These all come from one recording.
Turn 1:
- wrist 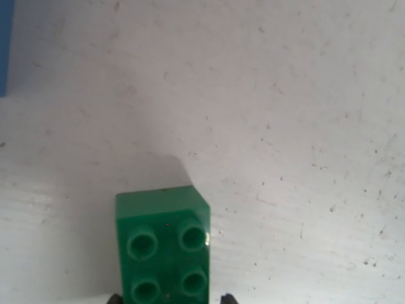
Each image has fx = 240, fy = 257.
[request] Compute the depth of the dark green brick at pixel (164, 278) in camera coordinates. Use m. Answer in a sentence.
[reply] The distance from the camera to the dark green brick at pixel (164, 278) is 0.081 m.
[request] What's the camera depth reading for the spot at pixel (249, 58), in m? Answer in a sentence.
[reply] The picture puts the spot at pixel (249, 58) at a depth of 0.096 m.
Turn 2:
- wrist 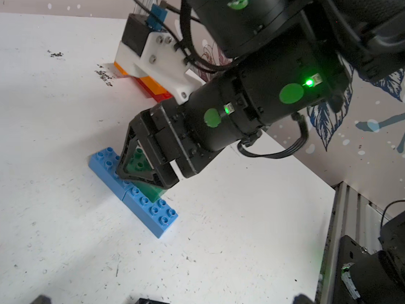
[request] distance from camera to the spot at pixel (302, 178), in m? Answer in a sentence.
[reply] The z-distance from the camera to the spot at pixel (302, 178) is 0.571 m.
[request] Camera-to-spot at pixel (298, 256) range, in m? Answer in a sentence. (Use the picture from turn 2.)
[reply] The camera sees the spot at pixel (298, 256) at a depth of 0.393 m.
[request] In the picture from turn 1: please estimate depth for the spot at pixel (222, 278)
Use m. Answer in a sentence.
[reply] Looking through the camera, the spot at pixel (222, 278) is about 0.114 m away.
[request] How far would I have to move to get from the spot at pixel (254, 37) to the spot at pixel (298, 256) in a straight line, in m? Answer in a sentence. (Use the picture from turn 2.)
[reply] The spot at pixel (254, 37) and the spot at pixel (298, 256) sit about 0.338 m from each other.
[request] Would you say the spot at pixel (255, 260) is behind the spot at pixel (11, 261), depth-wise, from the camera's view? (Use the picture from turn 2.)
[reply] yep
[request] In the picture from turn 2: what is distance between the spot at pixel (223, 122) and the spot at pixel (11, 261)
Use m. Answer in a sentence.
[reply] Going straight from the spot at pixel (223, 122) to the spot at pixel (11, 261) covers 0.219 m.
